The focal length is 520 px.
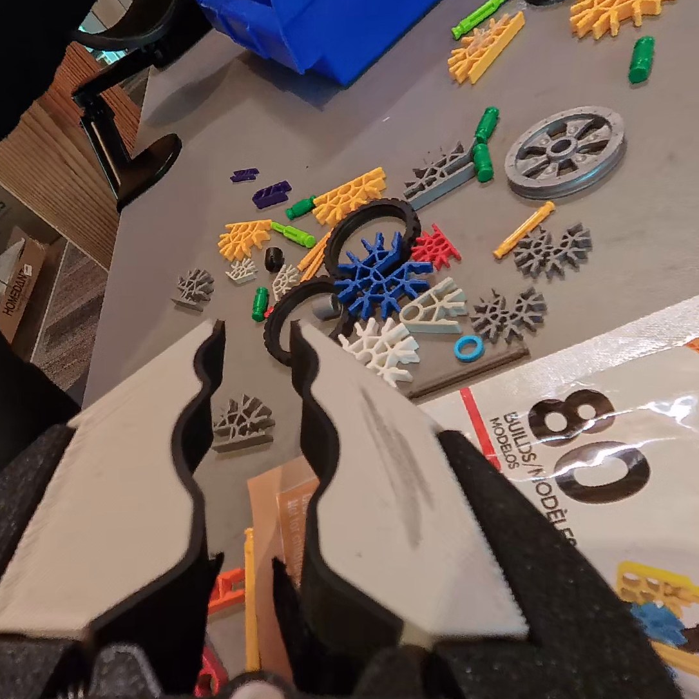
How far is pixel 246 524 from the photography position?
18.8 centimetres

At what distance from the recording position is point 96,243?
31.13 inches

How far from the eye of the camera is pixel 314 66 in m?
0.33

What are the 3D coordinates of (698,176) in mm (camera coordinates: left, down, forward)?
(-103, -52, 185)

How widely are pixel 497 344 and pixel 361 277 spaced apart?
0.06 m

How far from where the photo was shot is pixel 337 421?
3.86 inches

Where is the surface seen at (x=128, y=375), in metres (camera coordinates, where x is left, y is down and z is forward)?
(0.130, 0.015, 0.282)

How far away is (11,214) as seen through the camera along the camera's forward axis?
101.08 inches

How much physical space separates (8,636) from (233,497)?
14.7 cm

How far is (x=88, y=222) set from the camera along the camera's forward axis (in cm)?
76.0

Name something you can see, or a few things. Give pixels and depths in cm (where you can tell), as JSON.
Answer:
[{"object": "grey fan connector", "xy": [243, 424], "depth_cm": 20.8}, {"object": "blue snowflake connector", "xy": [379, 276], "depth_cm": 21.3}, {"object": "grey wheel", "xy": [565, 152], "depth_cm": 20.7}, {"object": "bagged instruction booklet", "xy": [647, 533], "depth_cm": 12.9}, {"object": "black tyre ring", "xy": [279, 319]}]

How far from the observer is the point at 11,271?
2.24 meters

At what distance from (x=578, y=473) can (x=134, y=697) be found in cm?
12.2

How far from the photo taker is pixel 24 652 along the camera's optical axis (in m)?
0.05
